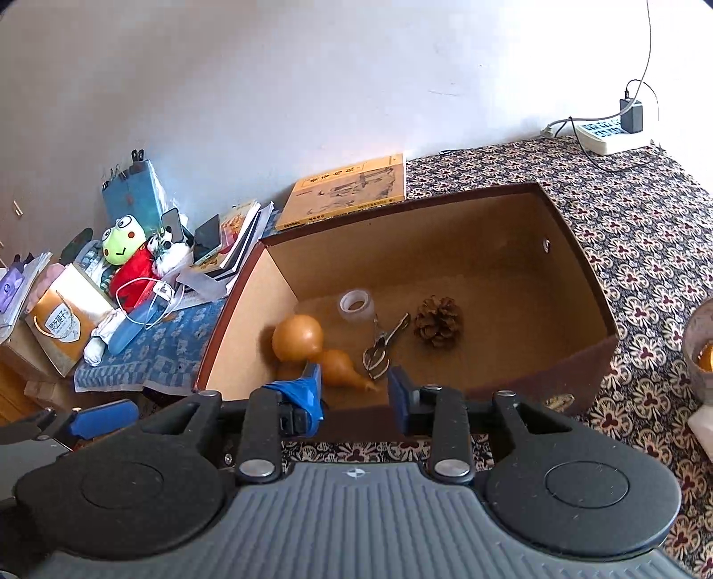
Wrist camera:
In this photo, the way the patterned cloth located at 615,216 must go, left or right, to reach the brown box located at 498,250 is left.
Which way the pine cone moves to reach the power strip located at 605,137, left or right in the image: right.
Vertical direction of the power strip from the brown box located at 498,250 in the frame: up
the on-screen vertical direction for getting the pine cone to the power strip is up
